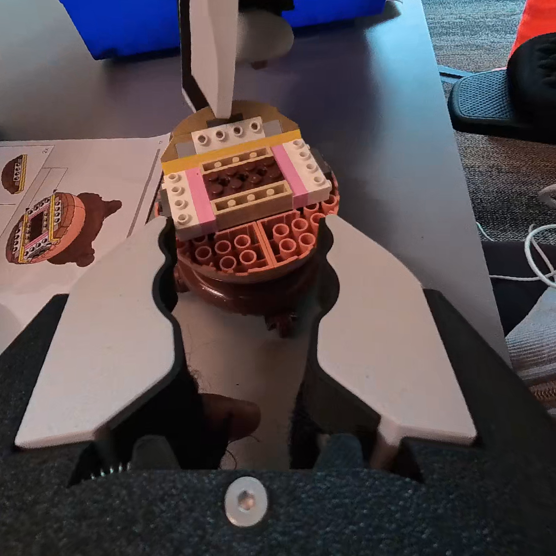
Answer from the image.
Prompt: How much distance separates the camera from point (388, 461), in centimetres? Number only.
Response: 7.0

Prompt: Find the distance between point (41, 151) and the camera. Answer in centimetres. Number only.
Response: 26.3

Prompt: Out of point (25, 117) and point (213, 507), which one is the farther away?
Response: point (25, 117)

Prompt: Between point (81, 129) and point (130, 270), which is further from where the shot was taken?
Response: point (81, 129)

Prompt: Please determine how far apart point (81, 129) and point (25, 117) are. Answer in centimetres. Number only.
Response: 6.3

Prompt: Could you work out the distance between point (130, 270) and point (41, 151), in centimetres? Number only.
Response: 24.1

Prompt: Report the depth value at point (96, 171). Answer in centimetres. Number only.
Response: 24.8

